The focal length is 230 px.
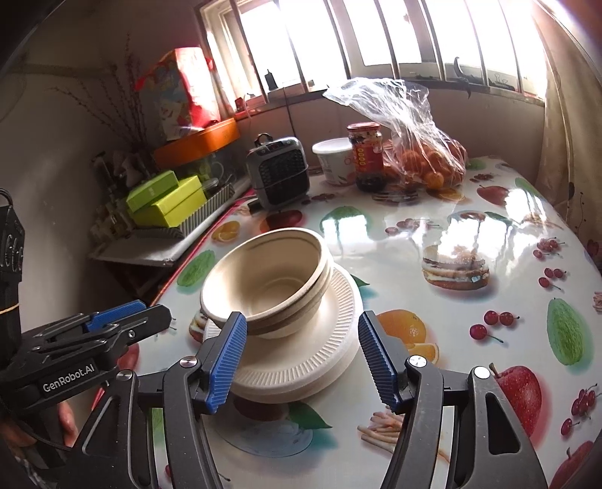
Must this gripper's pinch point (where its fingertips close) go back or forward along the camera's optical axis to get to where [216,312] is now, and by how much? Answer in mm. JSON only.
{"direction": "forward", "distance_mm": 66}

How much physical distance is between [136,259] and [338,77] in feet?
2.584

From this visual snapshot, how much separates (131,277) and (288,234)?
950mm

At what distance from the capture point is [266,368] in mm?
192

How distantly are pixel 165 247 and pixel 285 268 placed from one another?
0.412 m

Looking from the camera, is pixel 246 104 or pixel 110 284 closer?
pixel 246 104

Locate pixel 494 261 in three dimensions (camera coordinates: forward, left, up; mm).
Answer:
(225, -256, -7)

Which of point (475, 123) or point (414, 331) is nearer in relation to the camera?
point (414, 331)

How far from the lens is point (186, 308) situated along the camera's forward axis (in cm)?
31.5

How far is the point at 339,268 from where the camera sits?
0.247 meters

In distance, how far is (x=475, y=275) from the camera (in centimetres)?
22.3

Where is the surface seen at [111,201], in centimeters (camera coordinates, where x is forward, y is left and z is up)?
(71.4, 79.0, 22.8)

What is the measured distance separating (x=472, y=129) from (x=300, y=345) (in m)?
0.708

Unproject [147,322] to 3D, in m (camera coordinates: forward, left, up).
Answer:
(0.129, 0.105, -0.046)

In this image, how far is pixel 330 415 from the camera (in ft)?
0.533

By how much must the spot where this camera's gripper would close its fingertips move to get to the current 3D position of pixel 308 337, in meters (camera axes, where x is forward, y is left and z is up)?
(0.082, -0.007, -0.041)

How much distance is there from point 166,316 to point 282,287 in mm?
131

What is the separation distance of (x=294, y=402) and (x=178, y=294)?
26.6 centimetres

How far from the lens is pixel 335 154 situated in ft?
1.461

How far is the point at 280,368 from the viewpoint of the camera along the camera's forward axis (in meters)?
0.189

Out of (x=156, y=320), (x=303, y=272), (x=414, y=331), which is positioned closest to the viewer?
(x=156, y=320)

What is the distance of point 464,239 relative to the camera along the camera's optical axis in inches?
10.73

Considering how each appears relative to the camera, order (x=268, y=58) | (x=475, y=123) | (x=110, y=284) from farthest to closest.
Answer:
(x=110, y=284) > (x=268, y=58) > (x=475, y=123)

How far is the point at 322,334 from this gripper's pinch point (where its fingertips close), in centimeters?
8.8

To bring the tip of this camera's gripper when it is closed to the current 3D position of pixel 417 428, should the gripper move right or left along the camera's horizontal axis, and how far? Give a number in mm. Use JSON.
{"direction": "right", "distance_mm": 31}

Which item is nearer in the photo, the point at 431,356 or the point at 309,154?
the point at 431,356

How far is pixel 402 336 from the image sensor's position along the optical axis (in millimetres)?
202
